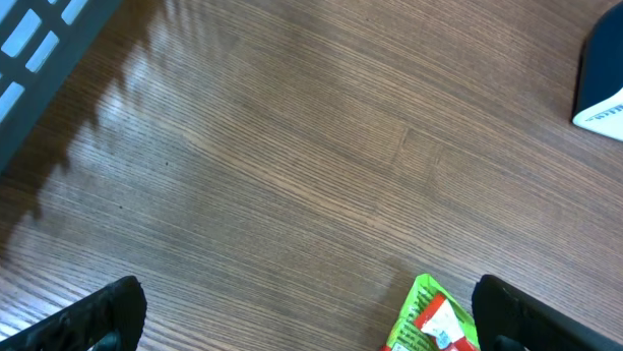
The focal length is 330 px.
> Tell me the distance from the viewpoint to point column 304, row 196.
0.266 m.
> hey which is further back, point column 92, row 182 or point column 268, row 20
Point column 268, row 20.
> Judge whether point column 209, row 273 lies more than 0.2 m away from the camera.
Yes.
